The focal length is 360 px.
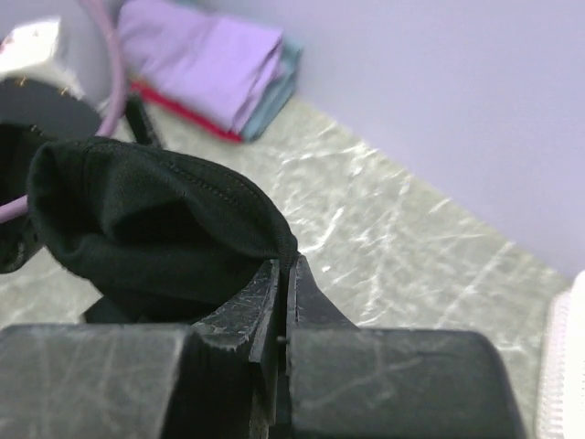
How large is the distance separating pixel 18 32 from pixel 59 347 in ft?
1.068

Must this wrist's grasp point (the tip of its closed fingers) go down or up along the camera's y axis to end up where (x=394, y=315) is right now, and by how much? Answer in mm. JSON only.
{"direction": "down", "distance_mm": 145}

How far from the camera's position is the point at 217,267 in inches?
5.74

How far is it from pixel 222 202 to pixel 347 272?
50.3 centimetres

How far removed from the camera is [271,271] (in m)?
0.120

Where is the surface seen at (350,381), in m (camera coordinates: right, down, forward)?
(0.004, 0.014, 0.031)

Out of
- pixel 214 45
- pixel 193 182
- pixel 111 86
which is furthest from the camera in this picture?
pixel 111 86

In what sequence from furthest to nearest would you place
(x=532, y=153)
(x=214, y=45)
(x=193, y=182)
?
(x=214, y=45), (x=532, y=153), (x=193, y=182)

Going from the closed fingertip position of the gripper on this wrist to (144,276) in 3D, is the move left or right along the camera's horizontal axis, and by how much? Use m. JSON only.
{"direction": "left", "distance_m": 0.057}

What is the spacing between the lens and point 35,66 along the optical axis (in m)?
0.245

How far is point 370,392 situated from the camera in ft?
0.098

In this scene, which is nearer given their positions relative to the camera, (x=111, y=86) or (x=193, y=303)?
(x=193, y=303)

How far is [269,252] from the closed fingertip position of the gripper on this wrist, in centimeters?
1.4

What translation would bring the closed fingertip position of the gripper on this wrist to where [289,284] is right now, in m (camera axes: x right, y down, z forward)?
(0.002, 0.002, -0.041)

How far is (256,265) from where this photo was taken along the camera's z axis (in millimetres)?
143

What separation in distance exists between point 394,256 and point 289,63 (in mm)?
429

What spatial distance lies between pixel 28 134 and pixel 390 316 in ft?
1.795

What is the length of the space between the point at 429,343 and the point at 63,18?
71.8 cm

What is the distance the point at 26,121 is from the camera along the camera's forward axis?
0.175 meters

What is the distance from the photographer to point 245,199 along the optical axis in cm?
13.6

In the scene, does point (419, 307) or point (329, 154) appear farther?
point (329, 154)

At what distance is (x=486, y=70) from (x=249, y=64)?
38.9cm

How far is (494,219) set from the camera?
70.9 cm

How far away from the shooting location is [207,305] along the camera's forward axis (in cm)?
15.0

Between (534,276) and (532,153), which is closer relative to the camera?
(532,153)

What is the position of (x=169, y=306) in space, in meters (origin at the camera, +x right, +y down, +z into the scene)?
(-0.057, 0.039, 0.156)

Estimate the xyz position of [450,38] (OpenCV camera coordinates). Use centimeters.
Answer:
(22.6, -26.9, 53.5)
